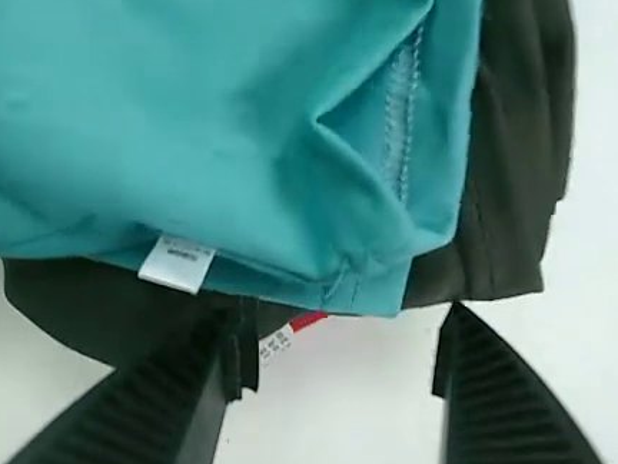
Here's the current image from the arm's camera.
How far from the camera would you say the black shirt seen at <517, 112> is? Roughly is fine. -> Roughly 7 inches.
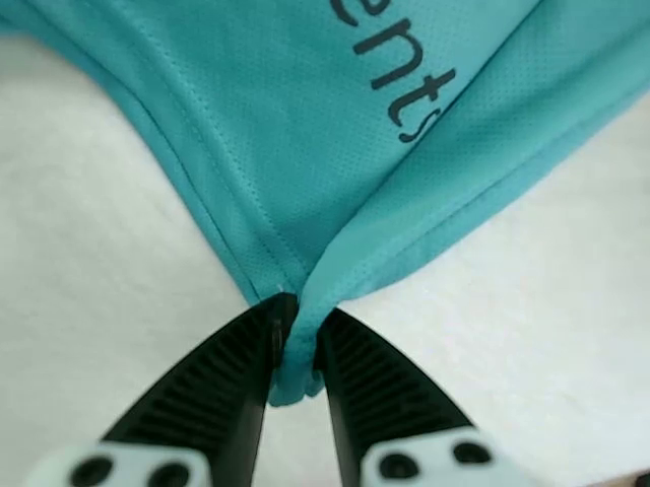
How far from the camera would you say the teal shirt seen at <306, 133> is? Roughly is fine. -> Roughly 5 inches.
